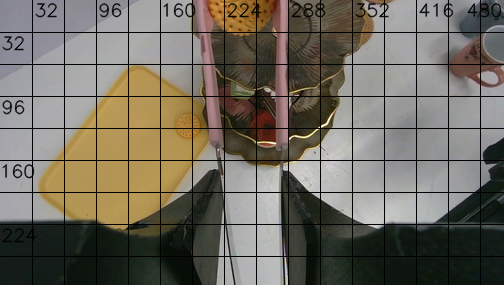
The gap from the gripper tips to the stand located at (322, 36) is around 0.180 metres.
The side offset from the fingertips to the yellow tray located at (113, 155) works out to 0.269 metres to the left.
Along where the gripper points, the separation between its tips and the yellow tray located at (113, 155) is 0.215 metres.
